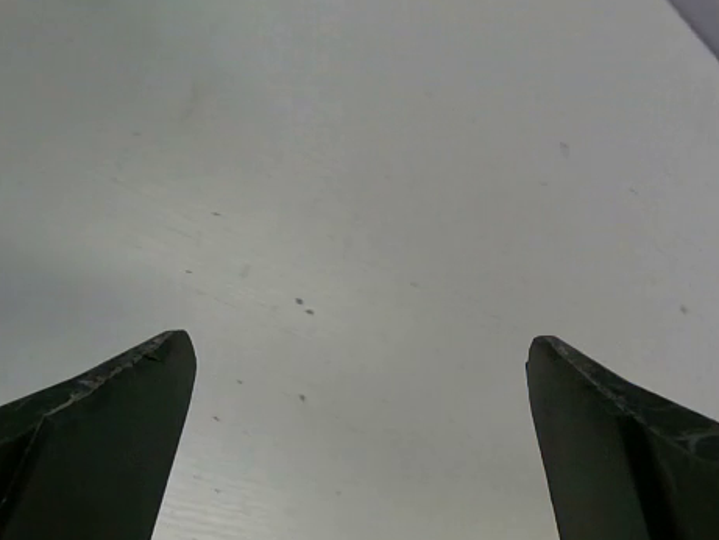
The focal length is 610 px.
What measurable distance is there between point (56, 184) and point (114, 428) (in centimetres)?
22.7

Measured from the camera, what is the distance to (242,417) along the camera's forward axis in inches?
13.79

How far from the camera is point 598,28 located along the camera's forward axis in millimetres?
484

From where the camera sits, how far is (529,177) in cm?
45.3

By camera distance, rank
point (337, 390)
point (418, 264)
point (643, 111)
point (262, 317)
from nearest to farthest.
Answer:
point (262, 317), point (337, 390), point (418, 264), point (643, 111)

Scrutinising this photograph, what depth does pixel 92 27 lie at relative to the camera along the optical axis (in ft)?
1.002

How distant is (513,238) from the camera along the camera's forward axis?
0.447 metres

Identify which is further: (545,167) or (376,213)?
(545,167)

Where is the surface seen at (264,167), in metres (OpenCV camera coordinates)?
(-0.054, -0.058, 0.352)

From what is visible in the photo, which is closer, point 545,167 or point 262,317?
point 262,317

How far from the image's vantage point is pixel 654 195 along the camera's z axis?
52.7cm

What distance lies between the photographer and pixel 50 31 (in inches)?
11.68

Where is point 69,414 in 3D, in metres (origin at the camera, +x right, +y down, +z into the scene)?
(-0.045, 0.022, 0.095)

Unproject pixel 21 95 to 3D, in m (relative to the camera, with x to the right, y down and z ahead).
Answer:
(-0.159, -0.082, 0.292)

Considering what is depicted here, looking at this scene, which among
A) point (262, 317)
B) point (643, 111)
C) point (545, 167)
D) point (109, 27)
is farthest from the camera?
point (643, 111)

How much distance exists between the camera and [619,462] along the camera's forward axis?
90mm

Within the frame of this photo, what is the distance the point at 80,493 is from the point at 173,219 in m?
0.245

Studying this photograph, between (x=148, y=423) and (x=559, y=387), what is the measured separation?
0.083m

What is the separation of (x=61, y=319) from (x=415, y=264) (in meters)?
0.212

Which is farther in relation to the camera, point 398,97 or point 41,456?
point 398,97

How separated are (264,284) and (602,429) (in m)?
0.274

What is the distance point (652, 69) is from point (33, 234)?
49.2cm

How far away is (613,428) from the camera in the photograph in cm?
9.2
